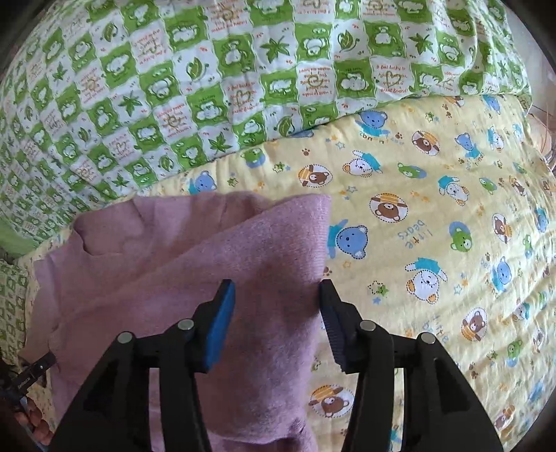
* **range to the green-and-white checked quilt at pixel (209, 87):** 17 cm
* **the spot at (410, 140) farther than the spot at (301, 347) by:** 6 cm
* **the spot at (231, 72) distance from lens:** 16 cm
